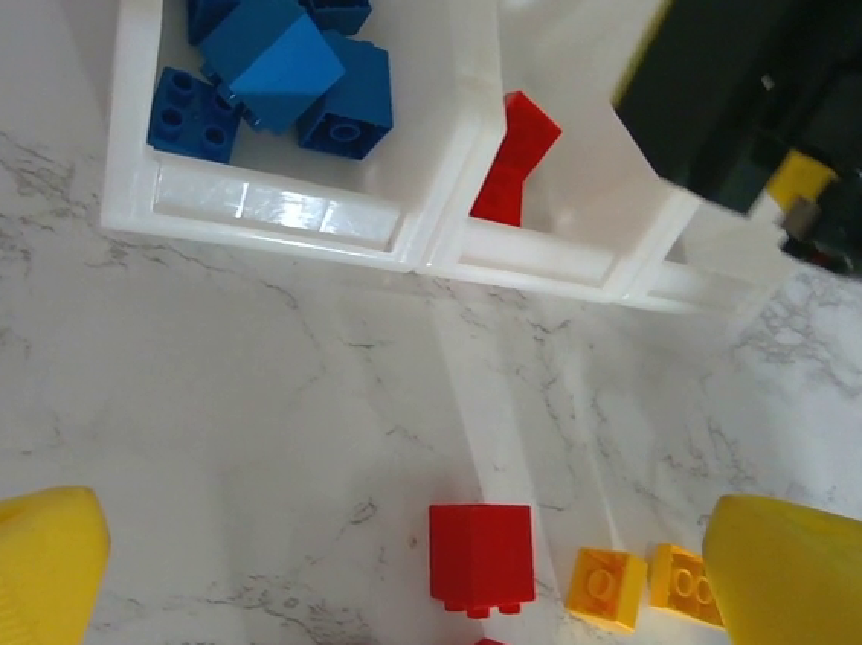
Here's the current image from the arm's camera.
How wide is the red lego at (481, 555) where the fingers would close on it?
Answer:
Roughly 0.043 m
